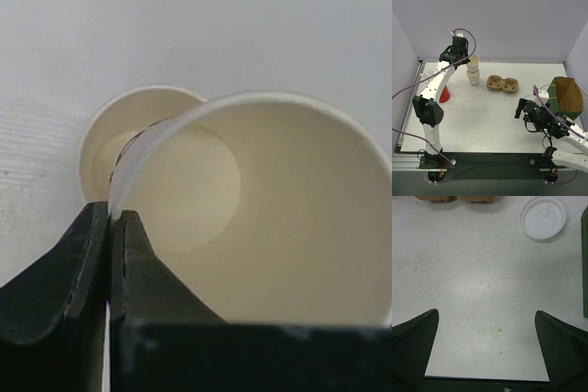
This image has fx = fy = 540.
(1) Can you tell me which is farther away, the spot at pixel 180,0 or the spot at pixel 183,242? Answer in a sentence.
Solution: Of the spot at pixel 180,0 and the spot at pixel 183,242, the camera is farther from the spot at pixel 180,0.
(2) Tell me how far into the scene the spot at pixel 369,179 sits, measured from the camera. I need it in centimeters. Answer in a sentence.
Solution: Measured from the camera, the spot at pixel 369,179 is 16.1 cm away.
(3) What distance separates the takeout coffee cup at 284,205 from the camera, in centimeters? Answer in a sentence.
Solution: From where the picture was taken, the takeout coffee cup at 284,205 is about 19.8 cm away.
